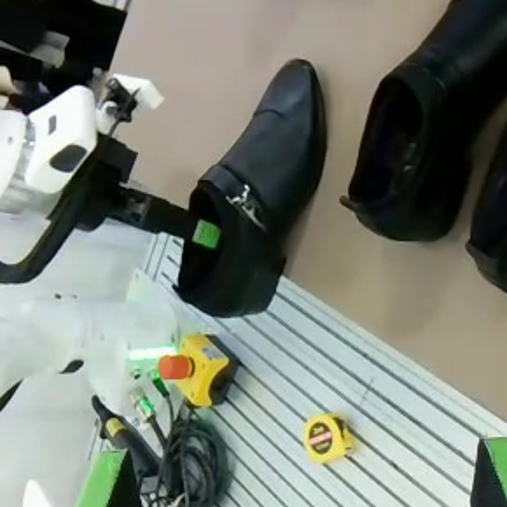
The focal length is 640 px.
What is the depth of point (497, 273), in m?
0.41
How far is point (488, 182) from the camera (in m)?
0.41
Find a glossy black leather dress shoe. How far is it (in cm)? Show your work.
Pixel: (263, 184)
Endpoints: (205, 312), (306, 63)
Span in the image = √((306 − 205)² + (312 − 63)²) = 269 px
Actual span ≈ 27.2 cm
Depth = focal length × actual span ÷ span in the image = 640 × 27.2 ÷ 269 = 64.7 cm
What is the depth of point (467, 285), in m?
0.51
